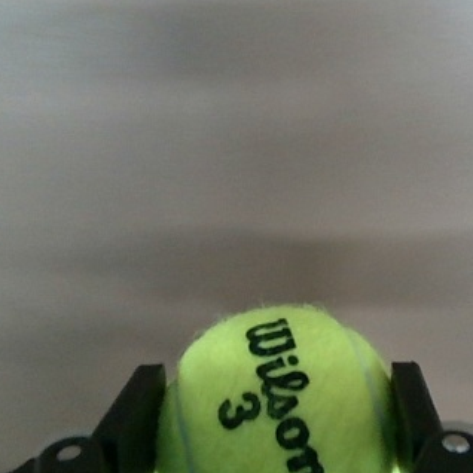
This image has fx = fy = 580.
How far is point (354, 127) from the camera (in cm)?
21.7
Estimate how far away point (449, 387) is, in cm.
24.1
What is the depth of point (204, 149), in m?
0.227
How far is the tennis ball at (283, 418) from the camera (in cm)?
13.6
